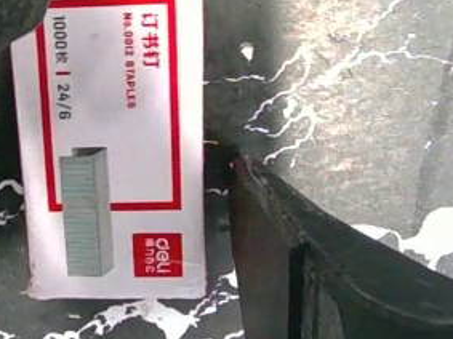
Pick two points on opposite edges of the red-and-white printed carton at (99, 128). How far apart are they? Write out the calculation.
True span ≈ 3.7 cm
Opposite edges: (19, 129), (201, 127)
Span in pixels = √((201 - 19)² + (129 - 127)²) = 182 px
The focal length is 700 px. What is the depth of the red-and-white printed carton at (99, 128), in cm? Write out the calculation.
Distance from the camera = focal length · true span / span in pixels = 700 · 3.7 / 182 = 14.2 cm
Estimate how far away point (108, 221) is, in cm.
14.3
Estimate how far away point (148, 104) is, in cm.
13.8
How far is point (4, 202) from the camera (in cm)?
15.8
